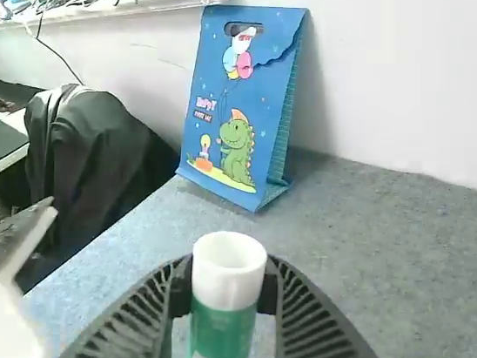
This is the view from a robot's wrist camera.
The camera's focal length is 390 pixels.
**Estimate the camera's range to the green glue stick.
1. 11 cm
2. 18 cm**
1. 11 cm

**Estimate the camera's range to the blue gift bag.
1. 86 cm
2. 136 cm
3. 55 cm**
3. 55 cm

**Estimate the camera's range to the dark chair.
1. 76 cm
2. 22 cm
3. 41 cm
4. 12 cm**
1. 76 cm

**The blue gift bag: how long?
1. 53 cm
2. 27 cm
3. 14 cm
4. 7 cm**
2. 27 cm

